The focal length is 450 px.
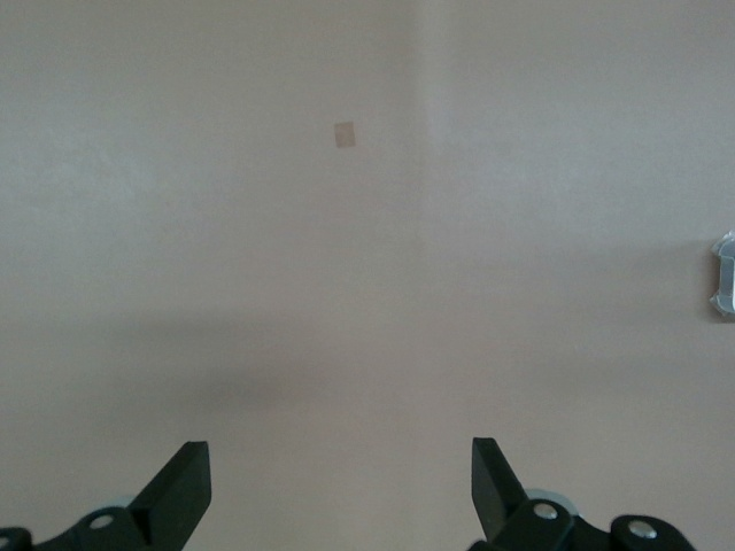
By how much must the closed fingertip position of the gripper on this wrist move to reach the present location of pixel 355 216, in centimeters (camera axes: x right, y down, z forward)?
(-0.9, -14.1, 38.4)

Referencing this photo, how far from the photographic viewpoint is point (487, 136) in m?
0.54

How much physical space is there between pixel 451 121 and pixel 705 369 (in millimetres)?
458

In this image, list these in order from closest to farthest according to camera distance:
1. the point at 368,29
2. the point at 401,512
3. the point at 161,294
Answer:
the point at 368,29 < the point at 161,294 < the point at 401,512

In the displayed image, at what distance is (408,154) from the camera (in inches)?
21.25

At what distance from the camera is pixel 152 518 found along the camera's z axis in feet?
0.37

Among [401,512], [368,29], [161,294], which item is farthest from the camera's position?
[401,512]

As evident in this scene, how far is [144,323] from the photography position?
0.56m

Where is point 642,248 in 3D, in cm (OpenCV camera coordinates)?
(34.1, -4.0, 55.5)

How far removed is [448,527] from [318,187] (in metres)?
0.48

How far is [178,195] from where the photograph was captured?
0.54 metres

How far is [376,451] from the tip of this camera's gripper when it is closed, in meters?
0.45

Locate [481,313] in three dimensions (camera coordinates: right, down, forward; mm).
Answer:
(140, 42, 563)

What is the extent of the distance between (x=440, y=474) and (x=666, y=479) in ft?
1.00

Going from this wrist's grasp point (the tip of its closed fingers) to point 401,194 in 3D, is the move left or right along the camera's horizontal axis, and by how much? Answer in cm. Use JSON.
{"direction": "right", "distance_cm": 4.7}

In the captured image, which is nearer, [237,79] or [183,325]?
[237,79]

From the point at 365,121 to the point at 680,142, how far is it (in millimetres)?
386

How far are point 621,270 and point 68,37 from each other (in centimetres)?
72.8

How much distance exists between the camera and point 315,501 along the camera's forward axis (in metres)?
0.59

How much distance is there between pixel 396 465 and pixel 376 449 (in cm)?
3.6

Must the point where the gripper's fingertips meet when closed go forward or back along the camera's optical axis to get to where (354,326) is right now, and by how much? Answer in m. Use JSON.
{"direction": "forward", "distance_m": 0.400}

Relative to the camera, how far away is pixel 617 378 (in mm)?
574

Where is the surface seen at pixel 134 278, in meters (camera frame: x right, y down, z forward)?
(-0.296, -0.003, 0.555)

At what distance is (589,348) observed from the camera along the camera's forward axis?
569 mm

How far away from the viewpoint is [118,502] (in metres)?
0.59

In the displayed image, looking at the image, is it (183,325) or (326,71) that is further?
(183,325)

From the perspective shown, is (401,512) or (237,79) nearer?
(237,79)
